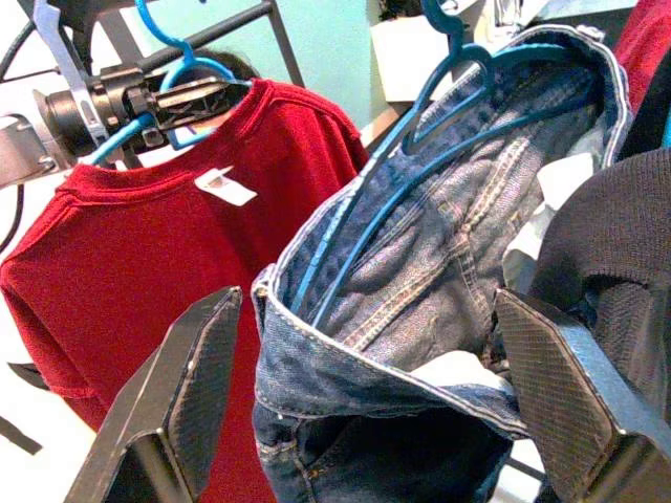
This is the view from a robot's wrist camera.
Operator: Tell me the distance from the viewpoint to pixel 298,238.
Robot: 177 millimetres
Operator: Next, the distance between pixel 53,331 and pixel 388,268.
Robot: 321 millimetres
Operator: Could you estimate how far pixel 293,102 is from the camera?
Robot: 376 millimetres
Operator: From the camera, how far is pixel 274,441?
Robot: 177 millimetres
Operator: need distance pixel 278,431 to pixel 480,194
Robot: 148 millimetres
Operator: Order pixel 53,331 and pixel 278,431 by distance to the camera: which is closest?
Robot: Pixel 278,431
Operator: What's the spatial distance between pixel 274,441 and pixel 298,238?
Robot: 85 millimetres
